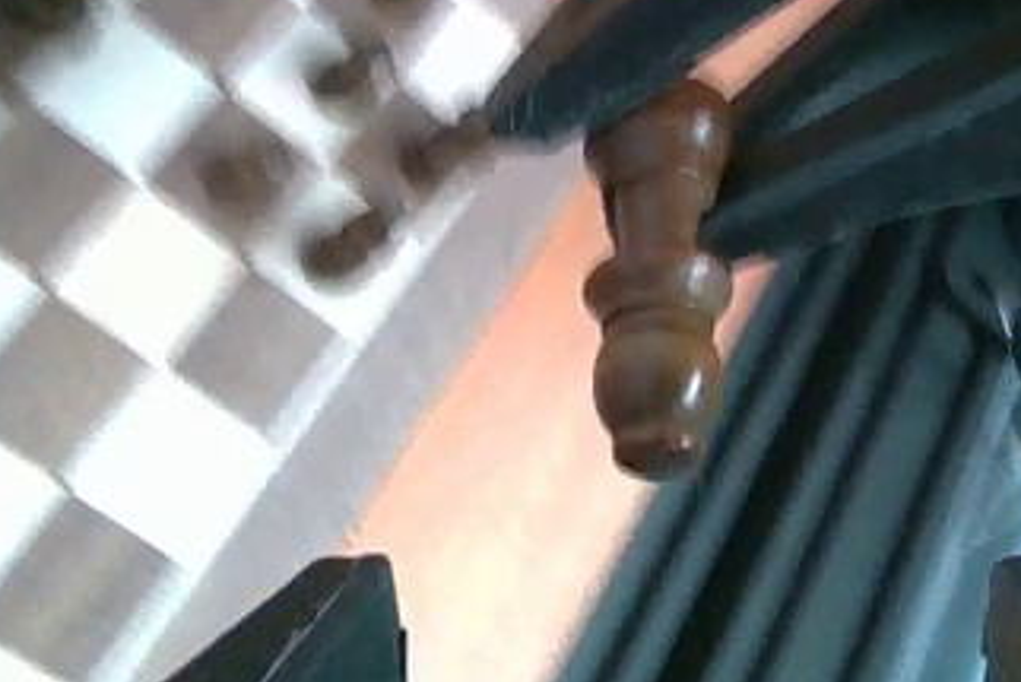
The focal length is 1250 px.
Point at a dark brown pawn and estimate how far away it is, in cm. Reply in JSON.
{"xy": [657, 299], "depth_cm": 12.0}
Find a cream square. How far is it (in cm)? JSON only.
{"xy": [150, 274], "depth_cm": 27.7}
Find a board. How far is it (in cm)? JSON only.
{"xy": [68, 417], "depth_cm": 26.1}
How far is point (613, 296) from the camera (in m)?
0.121
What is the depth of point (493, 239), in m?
0.323
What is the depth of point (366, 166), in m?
0.310
